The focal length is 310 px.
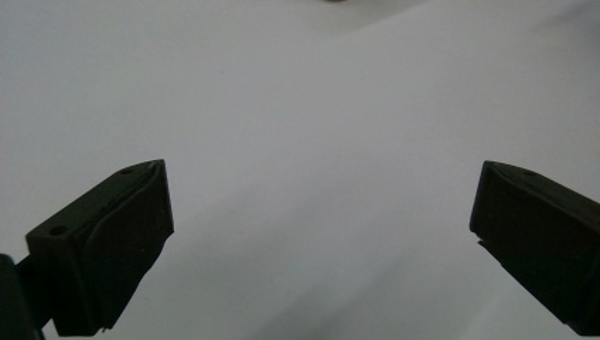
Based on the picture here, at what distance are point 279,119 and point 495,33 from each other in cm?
24.1

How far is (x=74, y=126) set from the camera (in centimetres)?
19.4

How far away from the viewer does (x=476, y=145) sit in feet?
0.657

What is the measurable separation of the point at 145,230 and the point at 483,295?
14.7 centimetres

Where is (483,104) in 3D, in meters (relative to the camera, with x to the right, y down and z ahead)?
(0.137, -0.049, 0.226)

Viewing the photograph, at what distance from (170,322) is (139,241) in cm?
7.2

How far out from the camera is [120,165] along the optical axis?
17.8 centimetres

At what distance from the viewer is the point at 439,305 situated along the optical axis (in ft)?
0.452

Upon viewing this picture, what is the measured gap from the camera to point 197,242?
5.93 inches

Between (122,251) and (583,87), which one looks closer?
(122,251)

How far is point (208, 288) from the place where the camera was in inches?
5.42

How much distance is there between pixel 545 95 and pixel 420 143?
125 millimetres

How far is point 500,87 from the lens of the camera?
0.787 ft

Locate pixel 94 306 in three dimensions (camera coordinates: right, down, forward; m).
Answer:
(-0.041, 0.028, 0.061)

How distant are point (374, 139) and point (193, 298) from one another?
0.139m

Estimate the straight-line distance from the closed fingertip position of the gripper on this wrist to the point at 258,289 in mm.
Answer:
62

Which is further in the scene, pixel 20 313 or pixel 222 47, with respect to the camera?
pixel 222 47

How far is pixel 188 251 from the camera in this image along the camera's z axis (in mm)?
148

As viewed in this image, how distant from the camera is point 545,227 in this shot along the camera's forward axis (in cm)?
6.9

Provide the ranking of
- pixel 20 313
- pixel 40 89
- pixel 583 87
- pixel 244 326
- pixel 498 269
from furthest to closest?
1. pixel 583 87
2. pixel 40 89
3. pixel 498 269
4. pixel 244 326
5. pixel 20 313

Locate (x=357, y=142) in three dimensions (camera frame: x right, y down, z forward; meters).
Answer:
(0.038, -0.017, 0.197)

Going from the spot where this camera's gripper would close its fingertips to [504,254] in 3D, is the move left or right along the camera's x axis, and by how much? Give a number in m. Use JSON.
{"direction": "right", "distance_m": 0.044}

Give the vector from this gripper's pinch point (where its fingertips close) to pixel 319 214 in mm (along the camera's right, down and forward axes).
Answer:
(0, 17, 51)

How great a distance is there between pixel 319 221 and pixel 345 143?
59mm

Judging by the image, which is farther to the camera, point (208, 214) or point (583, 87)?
point (583, 87)

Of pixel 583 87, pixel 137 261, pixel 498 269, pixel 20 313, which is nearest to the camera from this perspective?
pixel 20 313

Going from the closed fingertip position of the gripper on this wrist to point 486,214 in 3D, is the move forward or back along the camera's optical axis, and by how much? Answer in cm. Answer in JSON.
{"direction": "back", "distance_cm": 2.6}
